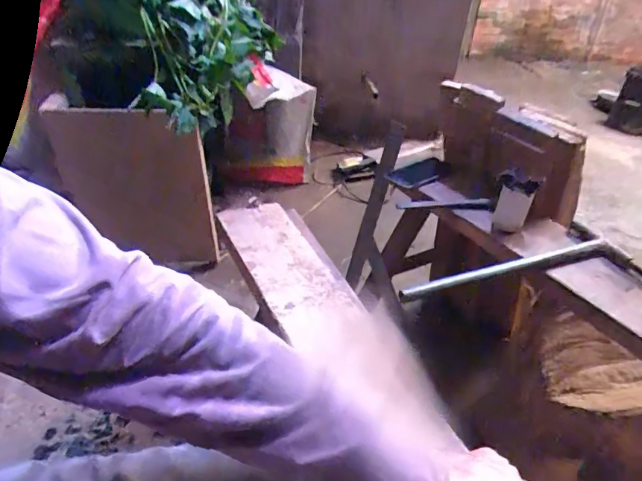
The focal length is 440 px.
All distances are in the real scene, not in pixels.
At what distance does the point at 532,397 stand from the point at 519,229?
303 millimetres

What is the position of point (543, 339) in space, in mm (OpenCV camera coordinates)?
(383, 170, 762)

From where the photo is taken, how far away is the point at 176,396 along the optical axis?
1.044 ft

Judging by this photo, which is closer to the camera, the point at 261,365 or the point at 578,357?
the point at 261,365

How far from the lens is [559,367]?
0.776m

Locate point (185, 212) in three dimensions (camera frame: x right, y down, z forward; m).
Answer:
(-0.349, -0.072, 1.135)

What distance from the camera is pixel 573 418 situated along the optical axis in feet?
2.458

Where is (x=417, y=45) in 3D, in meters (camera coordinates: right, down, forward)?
(0.212, -0.428, 0.965)

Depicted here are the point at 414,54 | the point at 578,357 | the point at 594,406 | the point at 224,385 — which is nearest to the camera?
the point at 224,385

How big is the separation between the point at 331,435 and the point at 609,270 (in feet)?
2.036

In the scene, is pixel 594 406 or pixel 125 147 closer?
pixel 594 406

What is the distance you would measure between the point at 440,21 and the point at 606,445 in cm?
80.0

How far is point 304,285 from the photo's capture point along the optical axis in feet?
1.969

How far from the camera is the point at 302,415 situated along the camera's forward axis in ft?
1.079

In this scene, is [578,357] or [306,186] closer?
[578,357]

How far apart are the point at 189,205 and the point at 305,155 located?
0.707 meters

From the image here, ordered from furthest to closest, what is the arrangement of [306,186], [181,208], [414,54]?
[306,186] → [181,208] → [414,54]

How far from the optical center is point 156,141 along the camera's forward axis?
108.6 cm

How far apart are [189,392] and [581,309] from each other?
62.2 cm

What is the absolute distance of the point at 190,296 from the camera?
345 mm

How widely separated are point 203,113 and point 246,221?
0.480 meters

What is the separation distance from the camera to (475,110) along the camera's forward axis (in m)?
0.917

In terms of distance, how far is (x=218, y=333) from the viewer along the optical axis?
0.334 metres
